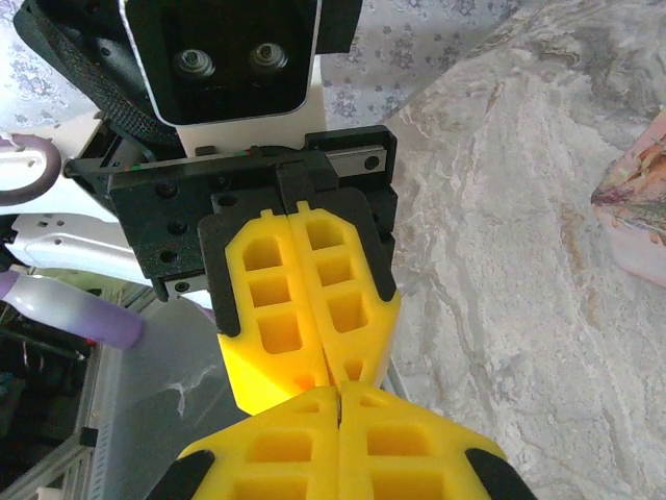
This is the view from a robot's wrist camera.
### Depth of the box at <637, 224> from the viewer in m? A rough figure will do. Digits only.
0.25

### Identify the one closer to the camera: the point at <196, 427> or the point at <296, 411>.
point at <296, 411>

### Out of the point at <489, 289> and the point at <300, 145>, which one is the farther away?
point at <489, 289>

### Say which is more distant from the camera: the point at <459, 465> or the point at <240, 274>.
point at <240, 274>

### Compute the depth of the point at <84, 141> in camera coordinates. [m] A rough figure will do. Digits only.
0.26

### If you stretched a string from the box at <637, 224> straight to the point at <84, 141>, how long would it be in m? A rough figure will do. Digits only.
0.36

